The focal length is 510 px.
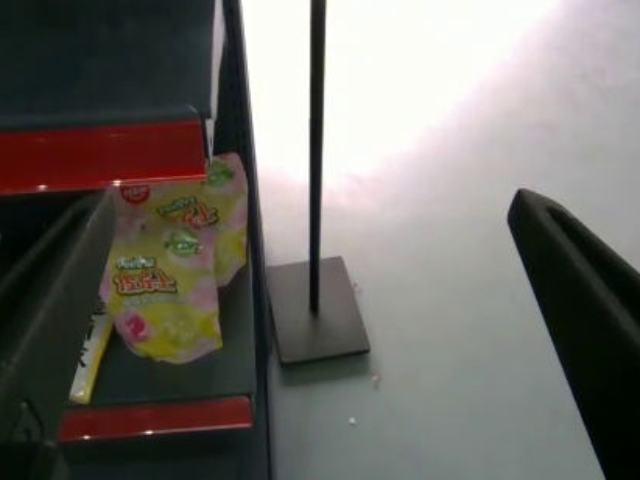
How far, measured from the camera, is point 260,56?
2.060m

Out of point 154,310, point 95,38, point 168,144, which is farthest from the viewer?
point 154,310

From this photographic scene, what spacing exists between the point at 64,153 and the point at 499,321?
1275 mm

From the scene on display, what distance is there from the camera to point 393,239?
1540 mm

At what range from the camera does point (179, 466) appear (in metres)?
0.941

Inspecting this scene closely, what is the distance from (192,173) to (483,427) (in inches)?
43.73

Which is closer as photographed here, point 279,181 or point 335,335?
point 335,335

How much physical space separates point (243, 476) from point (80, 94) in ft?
2.656

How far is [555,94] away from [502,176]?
20.46 inches

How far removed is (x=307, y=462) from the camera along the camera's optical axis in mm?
1151

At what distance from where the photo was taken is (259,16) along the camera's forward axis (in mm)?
2248

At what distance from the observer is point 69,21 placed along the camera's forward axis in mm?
414

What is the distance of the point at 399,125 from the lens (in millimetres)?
1849

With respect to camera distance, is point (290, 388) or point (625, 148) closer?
point (290, 388)

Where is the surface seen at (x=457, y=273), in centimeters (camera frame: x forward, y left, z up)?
(147.7, -37.8, -9.4)

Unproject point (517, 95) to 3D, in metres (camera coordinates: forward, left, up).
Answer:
(1.975, -0.733, 0.539)

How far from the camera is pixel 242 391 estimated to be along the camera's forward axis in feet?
2.091

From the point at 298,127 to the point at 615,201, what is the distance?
3.418 feet

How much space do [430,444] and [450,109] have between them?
1.203 metres

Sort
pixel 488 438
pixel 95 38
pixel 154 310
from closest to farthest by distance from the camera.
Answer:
pixel 95 38 → pixel 154 310 → pixel 488 438

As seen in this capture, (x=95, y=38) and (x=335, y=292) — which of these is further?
(x=335, y=292)

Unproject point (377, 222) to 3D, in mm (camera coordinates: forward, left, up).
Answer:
(1575, -170, 53)

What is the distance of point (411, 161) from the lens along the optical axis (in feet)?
5.715
